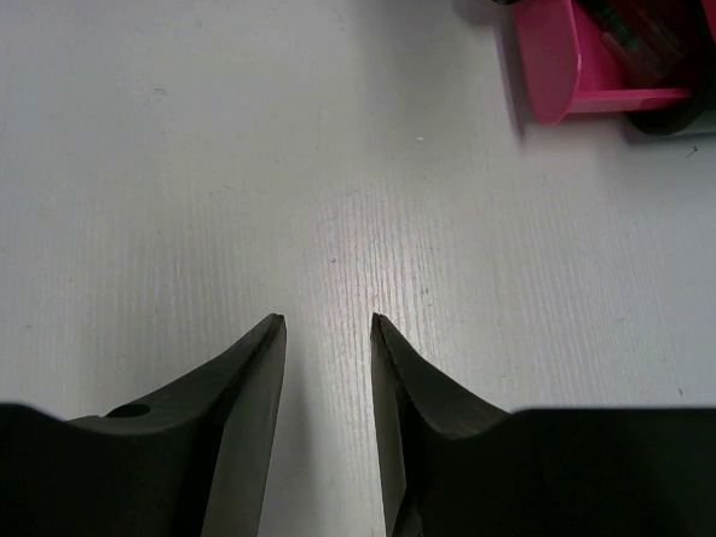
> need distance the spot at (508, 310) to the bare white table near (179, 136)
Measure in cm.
20.9 cm
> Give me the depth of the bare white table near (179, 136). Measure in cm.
26.3 cm
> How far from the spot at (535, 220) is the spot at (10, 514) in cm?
28.2 cm
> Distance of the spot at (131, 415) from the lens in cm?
7.0 cm
